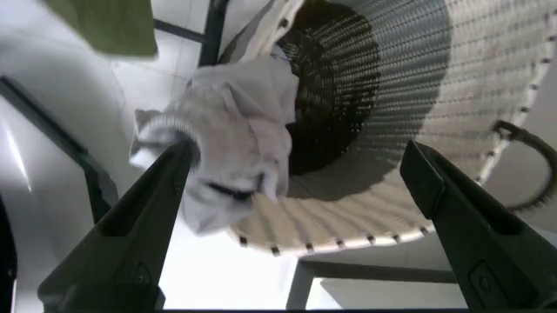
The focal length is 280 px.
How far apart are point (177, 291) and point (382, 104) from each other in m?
0.65

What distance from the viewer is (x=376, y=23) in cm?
58.2

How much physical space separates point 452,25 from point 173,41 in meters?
0.54

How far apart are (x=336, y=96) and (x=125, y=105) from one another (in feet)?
1.59

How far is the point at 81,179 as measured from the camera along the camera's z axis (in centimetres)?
58.4

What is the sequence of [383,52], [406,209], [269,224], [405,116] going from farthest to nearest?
[383,52], [405,116], [406,209], [269,224]

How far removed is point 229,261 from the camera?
726mm

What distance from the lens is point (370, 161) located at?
0.53 meters

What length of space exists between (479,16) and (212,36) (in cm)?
49.7

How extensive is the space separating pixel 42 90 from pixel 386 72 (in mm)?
698

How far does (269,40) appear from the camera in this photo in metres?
0.22

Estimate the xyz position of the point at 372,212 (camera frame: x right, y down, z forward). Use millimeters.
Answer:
(124, 73, 364)

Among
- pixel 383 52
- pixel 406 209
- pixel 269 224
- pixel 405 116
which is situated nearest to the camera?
pixel 269 224

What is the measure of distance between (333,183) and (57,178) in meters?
0.56

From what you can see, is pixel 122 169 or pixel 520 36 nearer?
pixel 520 36

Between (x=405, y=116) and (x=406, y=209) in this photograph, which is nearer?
(x=406, y=209)

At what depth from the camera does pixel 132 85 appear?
0.59 m

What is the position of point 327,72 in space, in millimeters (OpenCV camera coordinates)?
(129, -212, 708)

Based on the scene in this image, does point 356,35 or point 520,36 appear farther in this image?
point 356,35

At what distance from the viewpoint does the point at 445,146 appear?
1.348ft

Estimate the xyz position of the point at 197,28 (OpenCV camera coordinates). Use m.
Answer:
(-0.174, -0.285, 0.620)

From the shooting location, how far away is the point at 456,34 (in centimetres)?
48.0

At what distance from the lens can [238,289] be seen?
0.74 m
